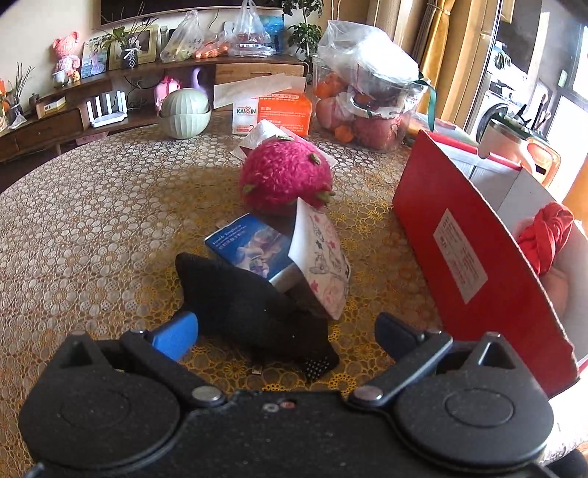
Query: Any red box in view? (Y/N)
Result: Y
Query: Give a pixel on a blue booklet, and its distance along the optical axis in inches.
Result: (250, 246), 8.4 inches
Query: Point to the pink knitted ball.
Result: (285, 177)
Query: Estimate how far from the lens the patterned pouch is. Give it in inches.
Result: approximately 8.8 inches
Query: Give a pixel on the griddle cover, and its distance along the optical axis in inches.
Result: I can't spot any griddle cover.
